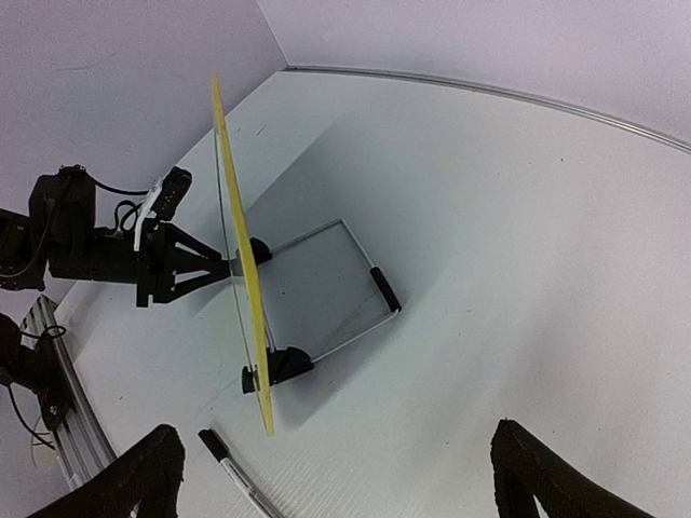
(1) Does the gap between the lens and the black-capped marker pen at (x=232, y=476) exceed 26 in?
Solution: no
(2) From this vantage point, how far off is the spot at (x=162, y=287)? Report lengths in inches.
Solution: 15.1 in
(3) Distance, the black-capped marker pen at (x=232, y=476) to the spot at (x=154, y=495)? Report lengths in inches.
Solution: 10.9 in
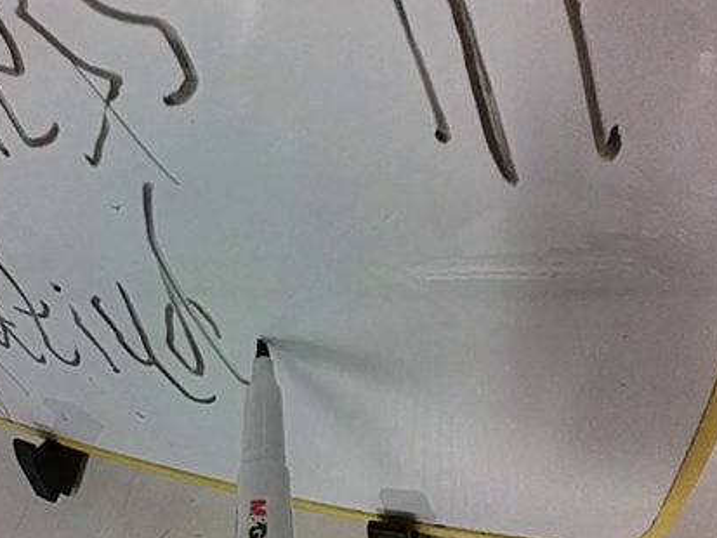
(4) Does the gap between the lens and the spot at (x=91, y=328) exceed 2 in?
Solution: yes
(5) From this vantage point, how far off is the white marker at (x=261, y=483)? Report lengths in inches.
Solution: 4.0 in
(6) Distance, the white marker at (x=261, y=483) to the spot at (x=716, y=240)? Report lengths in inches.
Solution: 3.5 in
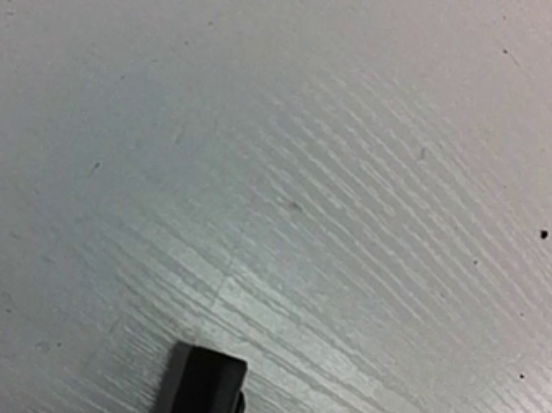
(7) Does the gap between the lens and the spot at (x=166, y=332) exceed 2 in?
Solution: yes
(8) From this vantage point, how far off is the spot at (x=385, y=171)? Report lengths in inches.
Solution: 4.8 in
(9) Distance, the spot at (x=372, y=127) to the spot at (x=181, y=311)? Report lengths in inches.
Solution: 2.3 in
